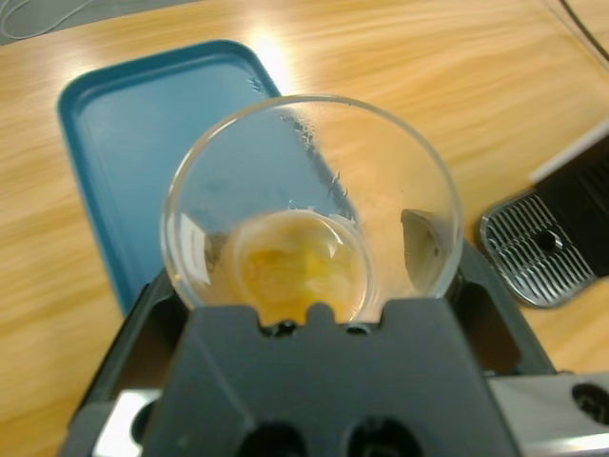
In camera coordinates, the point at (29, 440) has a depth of 15.3 centimeters.
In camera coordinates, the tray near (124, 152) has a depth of 21.9 centimeters.
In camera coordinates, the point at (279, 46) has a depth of 28.1 centimeters.
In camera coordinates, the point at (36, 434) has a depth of 15.5 centimeters.
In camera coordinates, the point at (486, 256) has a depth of 20.8 centimeters.
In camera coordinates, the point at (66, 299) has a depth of 18.1 centimeters.
